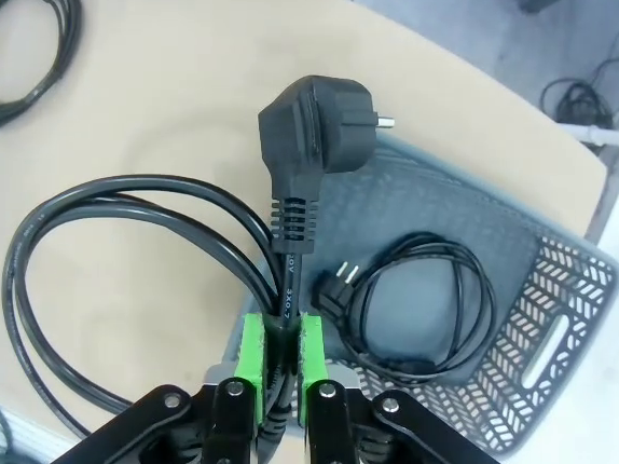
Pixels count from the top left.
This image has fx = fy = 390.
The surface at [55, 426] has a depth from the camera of 40 cm.
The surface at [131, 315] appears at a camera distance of 37 cm.
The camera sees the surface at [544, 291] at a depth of 36 cm.
